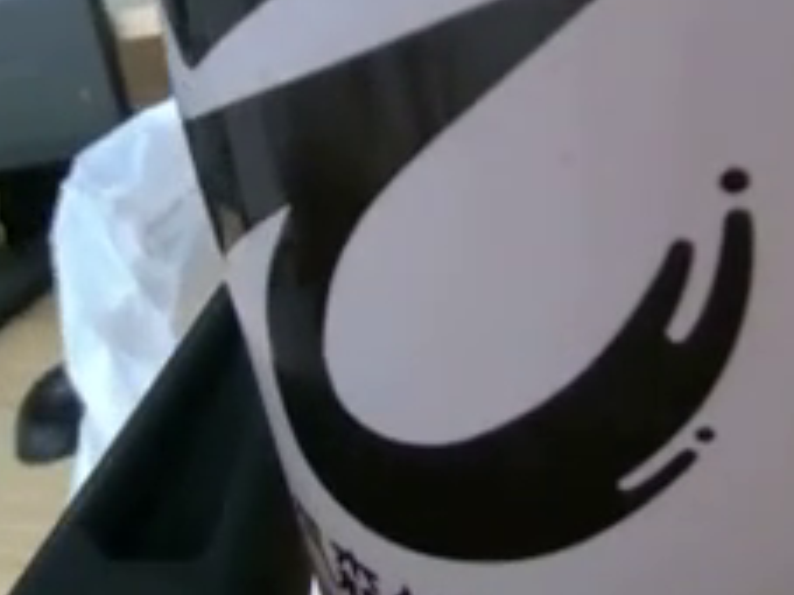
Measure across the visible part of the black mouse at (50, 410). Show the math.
Actual span ≈ 5.1 cm
Edge pixels: (42, 462), (58, 366)
Span in pixels = √((58 − 42)² + (462 − 366)²) = 97 px
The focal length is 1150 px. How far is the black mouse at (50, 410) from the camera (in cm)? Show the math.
Depth = focal length × actual span / span in pixels = 1150 × 5.1 / 97 = 60.5 cm
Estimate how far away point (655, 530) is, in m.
0.072
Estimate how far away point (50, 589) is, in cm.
7.9
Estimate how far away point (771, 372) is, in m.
0.066
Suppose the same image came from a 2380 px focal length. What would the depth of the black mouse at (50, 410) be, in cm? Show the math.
Depth = focal length × actual span / span in pixels = 2380 × 5.1 / 97 = 125.1 cm
